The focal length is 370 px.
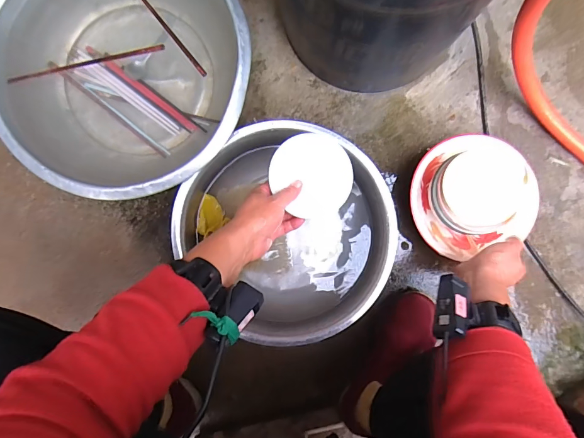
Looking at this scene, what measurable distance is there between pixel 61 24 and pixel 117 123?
0.19 metres

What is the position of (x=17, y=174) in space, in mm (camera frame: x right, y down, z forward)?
(-535, -88, 726)

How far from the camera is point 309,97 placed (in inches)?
27.21

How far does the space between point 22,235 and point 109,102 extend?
309 mm

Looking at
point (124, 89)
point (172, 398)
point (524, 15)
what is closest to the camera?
point (524, 15)

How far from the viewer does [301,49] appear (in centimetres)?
67.0

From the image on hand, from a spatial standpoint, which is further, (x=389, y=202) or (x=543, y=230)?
(x=543, y=230)

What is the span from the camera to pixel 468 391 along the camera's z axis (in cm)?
34.3

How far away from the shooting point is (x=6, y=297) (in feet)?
2.39

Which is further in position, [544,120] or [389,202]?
[544,120]

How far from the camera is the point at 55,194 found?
2.353ft

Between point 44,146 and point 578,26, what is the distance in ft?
3.26

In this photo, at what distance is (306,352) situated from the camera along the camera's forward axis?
70.9 centimetres

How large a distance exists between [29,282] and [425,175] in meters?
0.76

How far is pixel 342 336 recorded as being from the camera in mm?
697

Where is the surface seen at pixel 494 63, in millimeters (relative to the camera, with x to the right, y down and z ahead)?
(374, -286, 686)

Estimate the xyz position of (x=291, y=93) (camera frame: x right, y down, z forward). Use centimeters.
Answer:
(-0.2, -23.5, 69.6)

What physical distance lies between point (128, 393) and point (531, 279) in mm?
675

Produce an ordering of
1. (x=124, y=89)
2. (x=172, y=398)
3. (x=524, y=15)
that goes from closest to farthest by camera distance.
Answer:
(x=524, y=15) → (x=172, y=398) → (x=124, y=89)

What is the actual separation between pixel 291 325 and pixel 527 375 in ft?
1.11

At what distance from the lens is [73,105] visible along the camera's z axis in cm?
66.9

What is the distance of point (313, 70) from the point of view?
69.2 centimetres

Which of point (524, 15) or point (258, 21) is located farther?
point (258, 21)
